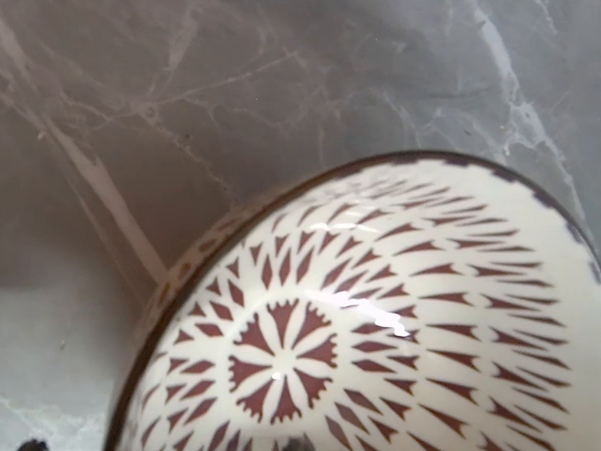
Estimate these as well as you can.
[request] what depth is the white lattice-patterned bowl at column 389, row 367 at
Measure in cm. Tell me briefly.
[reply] Somewhere near 15.3 cm.
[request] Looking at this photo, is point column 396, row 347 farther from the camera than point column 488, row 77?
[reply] No.
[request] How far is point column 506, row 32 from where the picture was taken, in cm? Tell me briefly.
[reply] 17.7 cm or so.
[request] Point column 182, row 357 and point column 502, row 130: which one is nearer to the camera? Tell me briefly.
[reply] I'd say point column 182, row 357.
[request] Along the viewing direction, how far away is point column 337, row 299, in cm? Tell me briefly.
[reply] That's 14.5 cm.
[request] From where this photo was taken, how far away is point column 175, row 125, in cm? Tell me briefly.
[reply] Estimated at 12.5 cm.
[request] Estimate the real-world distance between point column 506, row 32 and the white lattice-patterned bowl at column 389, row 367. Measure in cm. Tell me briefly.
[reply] Best guess: 10.7 cm.
